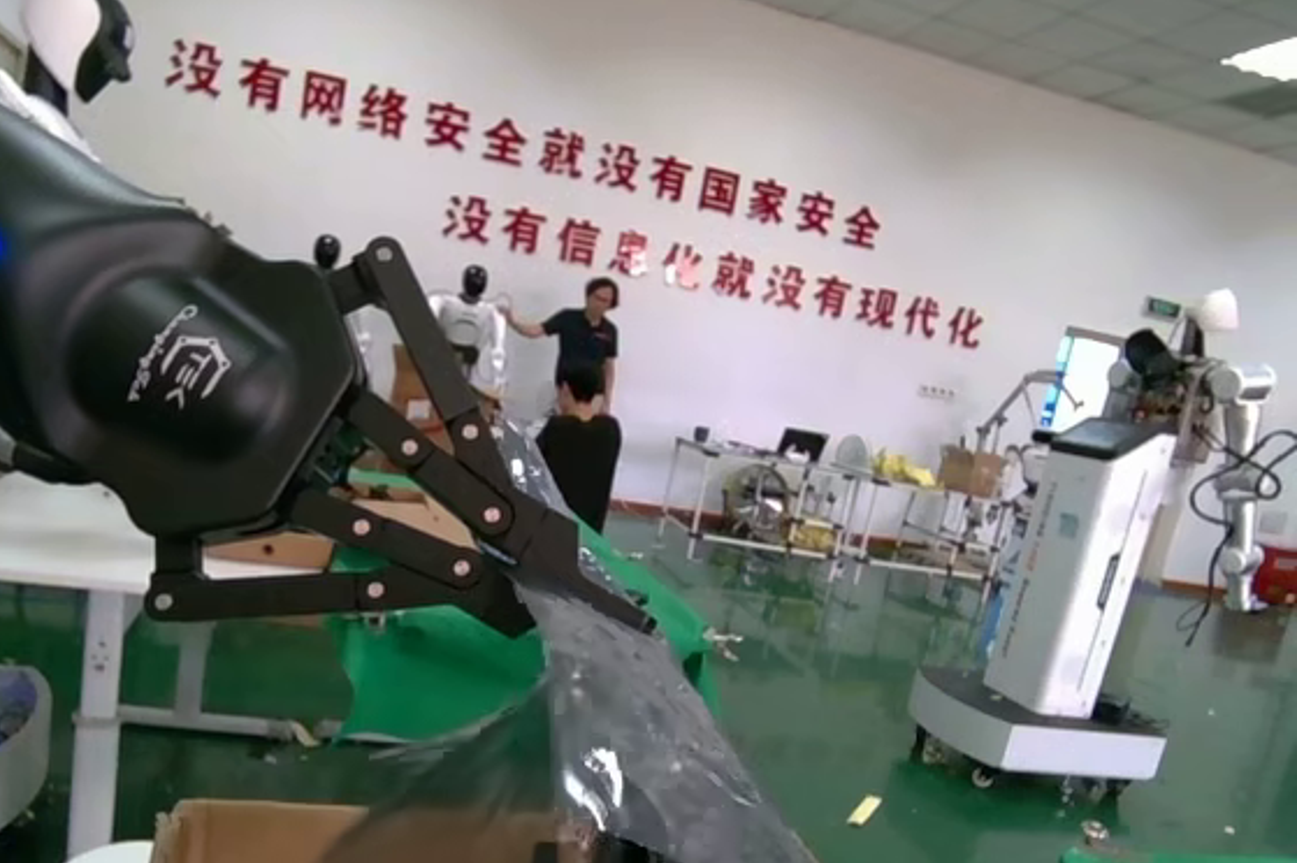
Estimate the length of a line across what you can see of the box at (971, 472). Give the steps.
Physical size ~ 34.1 cm
Endpoints: (943, 466), (1000, 478)
Size in pixels = sqrt((1000 - 943)**2 + (478 - 466)**2) = 58 px
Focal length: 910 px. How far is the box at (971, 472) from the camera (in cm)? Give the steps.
Distance from the camera = focal length * physical size / size in pixels = 910 * 34.1 / 58 = 535.0 cm
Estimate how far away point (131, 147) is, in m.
4.969
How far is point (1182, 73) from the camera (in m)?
5.135
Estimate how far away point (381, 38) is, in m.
5.062
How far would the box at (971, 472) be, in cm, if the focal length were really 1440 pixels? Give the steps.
Distance from the camera = focal length * physical size / size in pixels = 1440 * 34.1 / 58 = 846.6 cm
